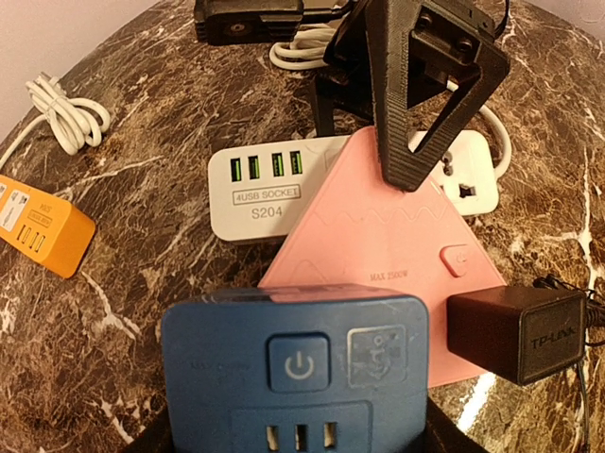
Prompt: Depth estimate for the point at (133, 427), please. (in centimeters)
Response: 15.0

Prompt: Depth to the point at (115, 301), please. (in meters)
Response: 0.186

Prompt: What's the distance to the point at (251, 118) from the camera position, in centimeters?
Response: 24.1

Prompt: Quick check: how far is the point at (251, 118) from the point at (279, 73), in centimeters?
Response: 6.0

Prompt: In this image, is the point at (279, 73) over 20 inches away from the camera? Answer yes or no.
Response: no

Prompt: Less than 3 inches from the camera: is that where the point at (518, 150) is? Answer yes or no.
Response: no

